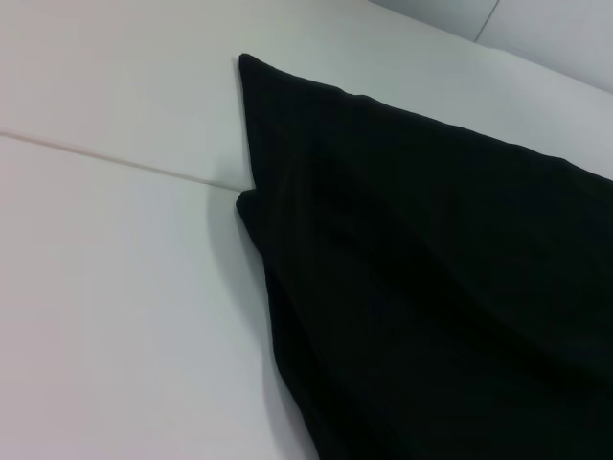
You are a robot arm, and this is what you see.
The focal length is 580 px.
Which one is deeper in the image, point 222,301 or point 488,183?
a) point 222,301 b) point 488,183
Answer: b
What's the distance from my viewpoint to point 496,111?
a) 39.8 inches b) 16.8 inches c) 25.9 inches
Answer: c
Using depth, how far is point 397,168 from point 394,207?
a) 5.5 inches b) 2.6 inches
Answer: b
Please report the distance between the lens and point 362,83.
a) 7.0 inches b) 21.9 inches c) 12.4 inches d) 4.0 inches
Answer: b
